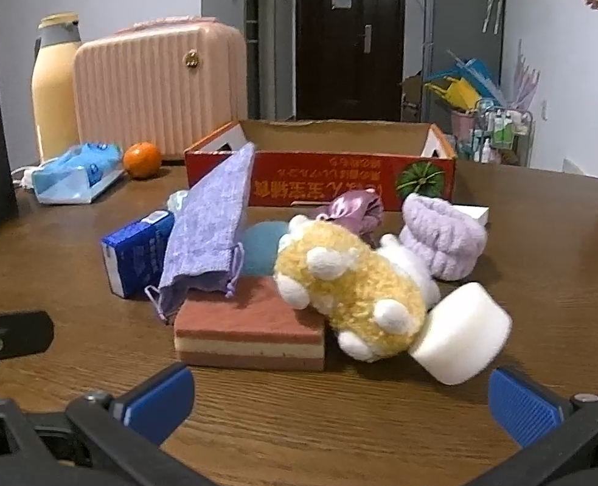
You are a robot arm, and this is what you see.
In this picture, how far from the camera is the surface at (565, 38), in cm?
Approx. 142.5 centimeters

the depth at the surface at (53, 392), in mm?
Approx. 260 millimeters

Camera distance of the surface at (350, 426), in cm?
Approx. 23.7 centimeters

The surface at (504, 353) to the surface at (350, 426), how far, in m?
Approx. 0.127 meters

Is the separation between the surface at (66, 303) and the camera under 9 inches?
No

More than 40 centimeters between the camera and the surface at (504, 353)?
No

